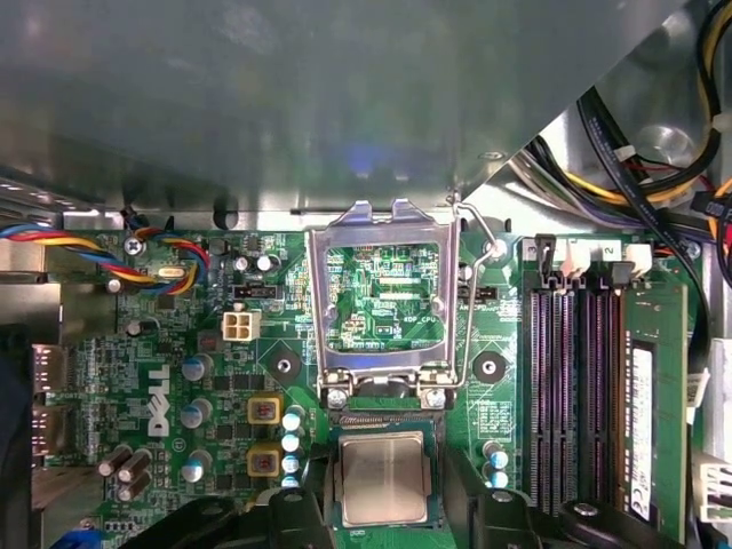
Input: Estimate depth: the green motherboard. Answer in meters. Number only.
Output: 0.166
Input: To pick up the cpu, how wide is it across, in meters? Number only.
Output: 0.028
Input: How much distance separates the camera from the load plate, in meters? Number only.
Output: 0.167
